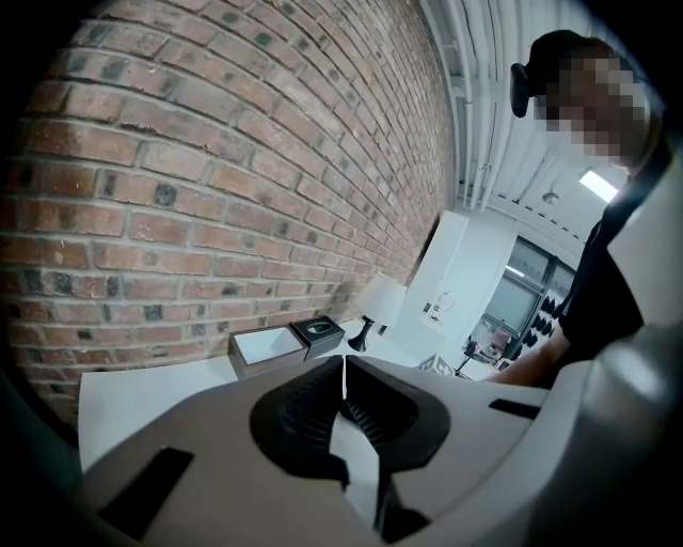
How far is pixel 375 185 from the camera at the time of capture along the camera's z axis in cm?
57.9

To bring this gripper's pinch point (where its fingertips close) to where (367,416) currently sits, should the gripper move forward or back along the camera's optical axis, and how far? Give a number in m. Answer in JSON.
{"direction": "back", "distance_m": 0.032}

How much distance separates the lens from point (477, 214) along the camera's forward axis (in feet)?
6.998

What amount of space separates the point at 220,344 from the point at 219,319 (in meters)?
0.092

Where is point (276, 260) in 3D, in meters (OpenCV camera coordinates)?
(-0.175, -0.035, 0.414)

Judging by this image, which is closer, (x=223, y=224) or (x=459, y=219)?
(x=223, y=224)

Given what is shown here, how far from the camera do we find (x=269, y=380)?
0.071 metres

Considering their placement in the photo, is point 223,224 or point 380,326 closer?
point 223,224

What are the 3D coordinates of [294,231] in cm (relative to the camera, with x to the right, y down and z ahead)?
(-12.9, -11.3, 41.5)

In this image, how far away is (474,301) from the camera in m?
2.071

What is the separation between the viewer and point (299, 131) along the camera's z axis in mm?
289

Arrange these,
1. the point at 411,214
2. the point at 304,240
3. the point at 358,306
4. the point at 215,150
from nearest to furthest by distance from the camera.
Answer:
the point at 215,150 → the point at 304,240 → the point at 358,306 → the point at 411,214

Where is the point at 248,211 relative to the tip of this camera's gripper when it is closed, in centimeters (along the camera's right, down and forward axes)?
(-20.7, -18.6, 19.2)

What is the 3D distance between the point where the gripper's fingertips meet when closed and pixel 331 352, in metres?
0.592

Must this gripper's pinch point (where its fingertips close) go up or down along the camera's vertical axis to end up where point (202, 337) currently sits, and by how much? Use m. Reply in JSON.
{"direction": "down", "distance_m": 0.113}

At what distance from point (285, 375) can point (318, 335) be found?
0.506 meters

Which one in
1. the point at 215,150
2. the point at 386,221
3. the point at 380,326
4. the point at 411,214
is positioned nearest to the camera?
the point at 215,150

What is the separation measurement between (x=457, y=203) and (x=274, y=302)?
10.321 ft

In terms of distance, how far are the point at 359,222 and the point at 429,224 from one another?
4.049 ft

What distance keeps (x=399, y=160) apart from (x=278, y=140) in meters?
0.576

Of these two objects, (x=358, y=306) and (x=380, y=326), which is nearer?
(x=358, y=306)

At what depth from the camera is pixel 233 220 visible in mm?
288

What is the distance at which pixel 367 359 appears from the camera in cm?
9.9

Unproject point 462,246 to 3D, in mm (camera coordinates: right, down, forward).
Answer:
(1961, -436, 2237)

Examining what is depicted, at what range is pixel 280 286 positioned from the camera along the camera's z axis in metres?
0.464

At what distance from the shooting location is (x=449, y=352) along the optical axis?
2.161 meters

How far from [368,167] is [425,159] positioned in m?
0.602
